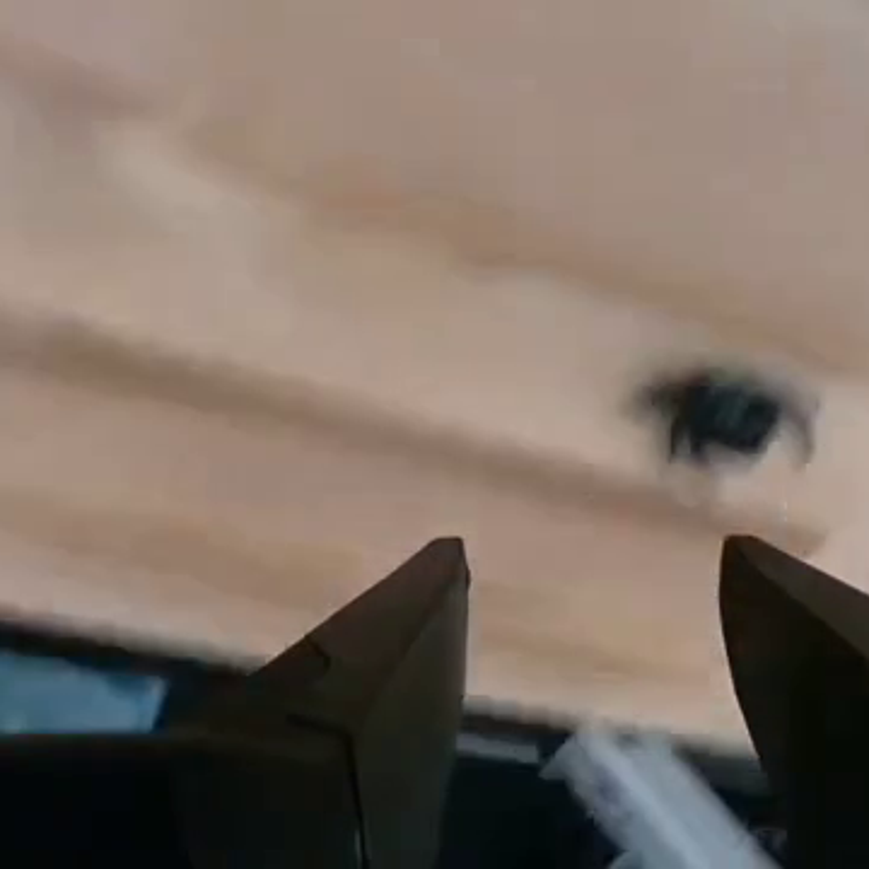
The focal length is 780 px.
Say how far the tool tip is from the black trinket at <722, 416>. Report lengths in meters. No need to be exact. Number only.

0.04

